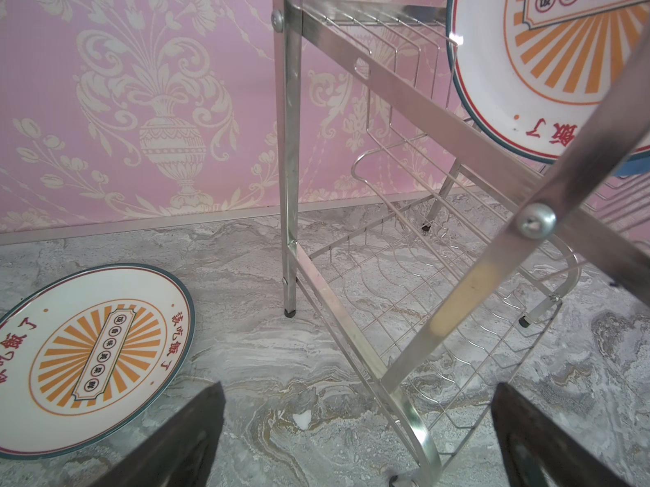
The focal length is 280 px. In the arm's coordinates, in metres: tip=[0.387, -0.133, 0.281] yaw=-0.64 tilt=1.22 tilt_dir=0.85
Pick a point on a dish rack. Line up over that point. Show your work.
Dish rack: at (567, 215)
Where the gripper would land: (306, 474)
Gap right in the image ≈ 0.050 m
Gap up in the image ≈ 0.031 m
Image right, in the arm's axes = (cos(yaw), sin(yaw)) = (cos(-0.64), sin(-0.64)) = (0.802, -0.597)
Image up, in the arm's axes = (-sin(yaw), cos(yaw)) = (0.597, 0.802)
Move = gap right × image right + gap up × image up = 0.050 × (0.802, -0.597) + 0.031 × (0.597, 0.802) = (0.059, -0.005) m
Target = tip + move = (0.387, -0.133) + (0.059, -0.005) = (0.446, -0.138) m
Length of the move = √(0.059² + (-0.005)²) = 0.059 m
Lined up before moving (within 0.02 m)? 0.059 ≥ 0.02, so no
